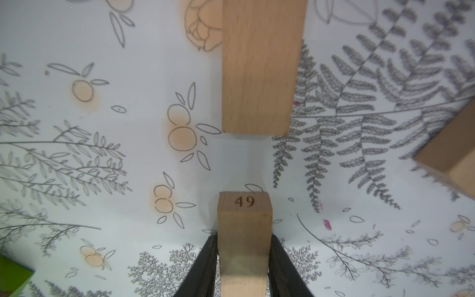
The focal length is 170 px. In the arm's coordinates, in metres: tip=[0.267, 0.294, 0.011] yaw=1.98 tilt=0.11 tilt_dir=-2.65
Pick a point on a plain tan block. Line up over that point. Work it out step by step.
Plain tan block: pixel (244, 218)
Spot straight below the gripper: (240, 244)
Offset right in the picture: about 0.002 m
Offset up in the picture: about 0.029 m
Picture right, in the arm's axes = (cos(yaw), sin(yaw)) = (cos(1.98), sin(1.98)) = (-0.398, 0.917)
Picture up, in the arm's axes = (-sin(yaw), cos(yaw)) = (-0.917, -0.398)
Move = offset right * picture right + offset up * picture up = 0.002 * (-0.398, 0.917) + 0.029 * (-0.917, -0.398) = (-0.027, -0.010) m
Goal = tip + move = (0.267, 0.294) + (-0.027, -0.010) = (0.240, 0.284) m
Distance to move = sqrt((-0.027)^2 + (-0.010)^2) = 0.029 m
Lined up already (within 0.02 m)? 0.029 >= 0.02, so no
